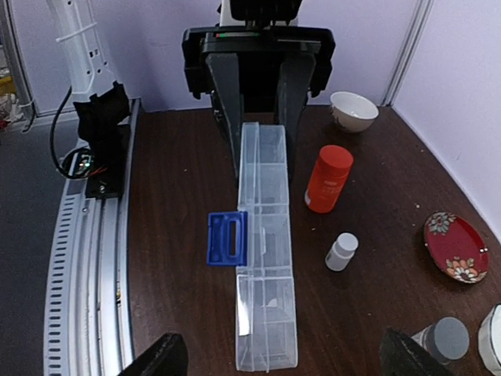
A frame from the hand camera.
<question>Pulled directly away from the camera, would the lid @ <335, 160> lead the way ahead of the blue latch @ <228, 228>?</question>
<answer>yes</answer>
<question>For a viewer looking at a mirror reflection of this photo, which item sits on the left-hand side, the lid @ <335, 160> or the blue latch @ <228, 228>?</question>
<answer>the lid</answer>
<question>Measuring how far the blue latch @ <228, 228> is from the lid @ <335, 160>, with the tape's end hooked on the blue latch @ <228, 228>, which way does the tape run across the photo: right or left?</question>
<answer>right</answer>
